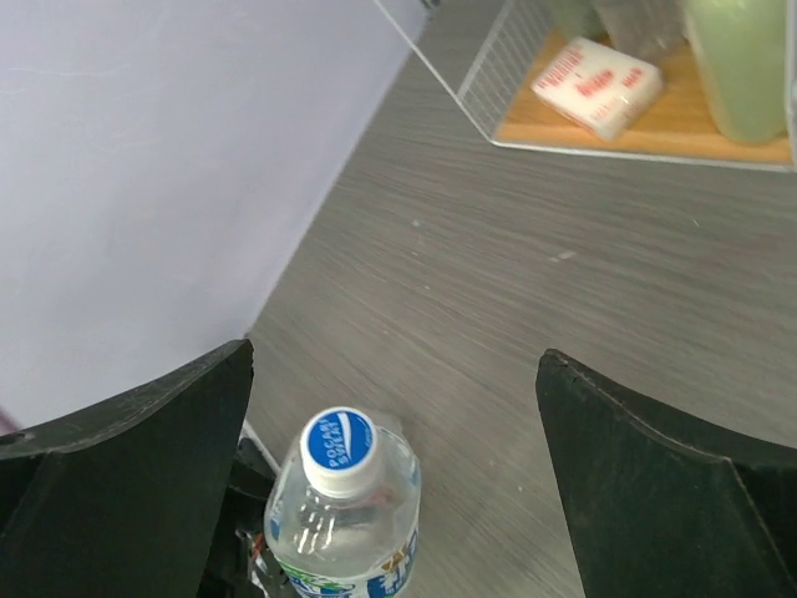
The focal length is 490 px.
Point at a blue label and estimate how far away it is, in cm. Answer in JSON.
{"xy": [341, 436], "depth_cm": 18.5}
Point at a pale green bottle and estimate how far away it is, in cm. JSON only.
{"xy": [737, 36], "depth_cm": 30.0}
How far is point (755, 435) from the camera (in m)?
0.322
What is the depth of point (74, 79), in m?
0.586
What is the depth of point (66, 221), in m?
0.636
